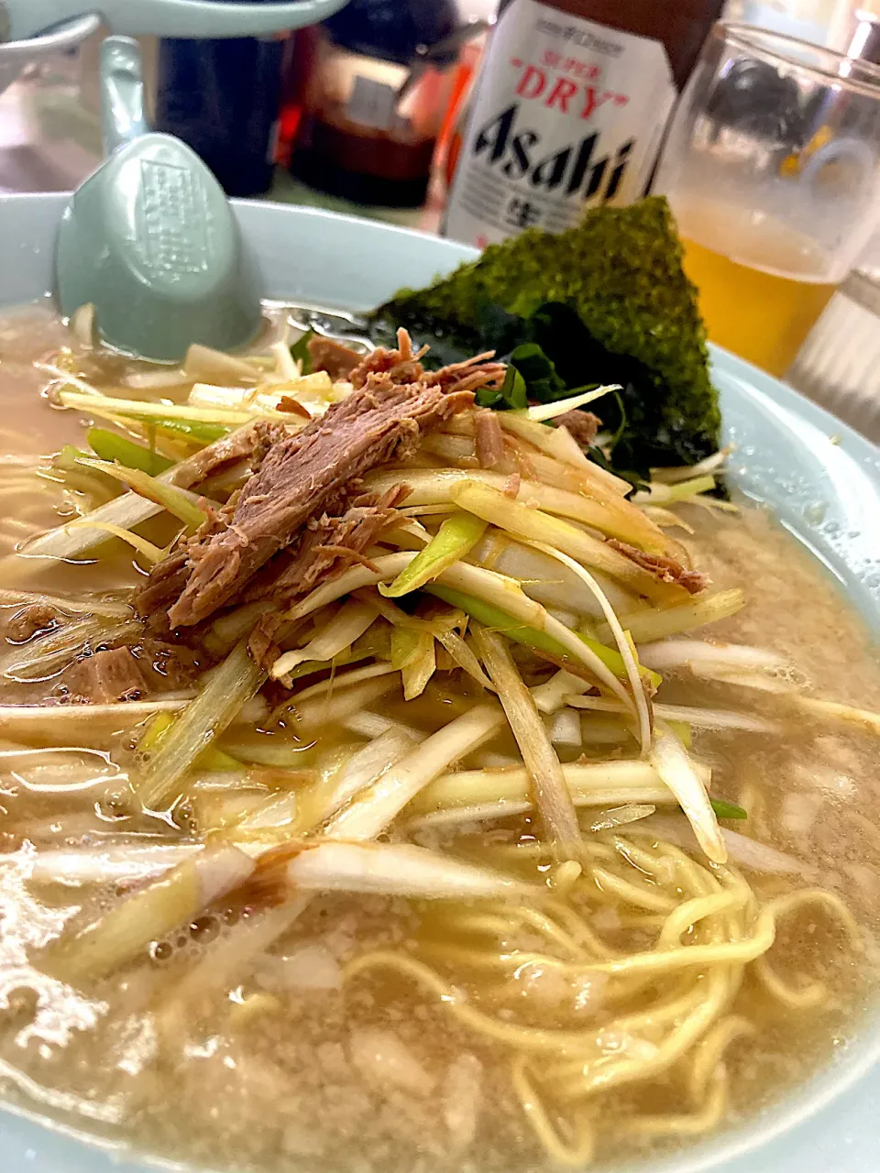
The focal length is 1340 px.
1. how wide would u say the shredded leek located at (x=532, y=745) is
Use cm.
0.5 cm
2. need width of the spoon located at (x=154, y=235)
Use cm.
4.3 cm
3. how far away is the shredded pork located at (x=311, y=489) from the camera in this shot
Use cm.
22.0 cm
